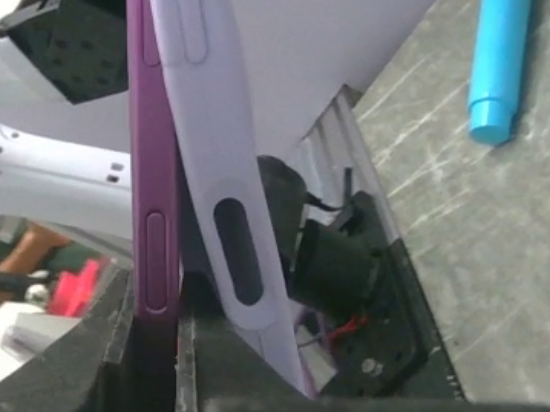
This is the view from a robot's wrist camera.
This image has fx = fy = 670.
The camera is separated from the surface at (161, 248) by 10.7 cm.
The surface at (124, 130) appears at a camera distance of 75.0 cm.
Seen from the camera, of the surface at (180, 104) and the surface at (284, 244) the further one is the surface at (284, 244).
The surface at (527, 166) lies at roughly 43.9 cm from the camera.
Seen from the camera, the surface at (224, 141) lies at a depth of 10.3 cm.
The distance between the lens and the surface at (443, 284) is 45.6 cm.
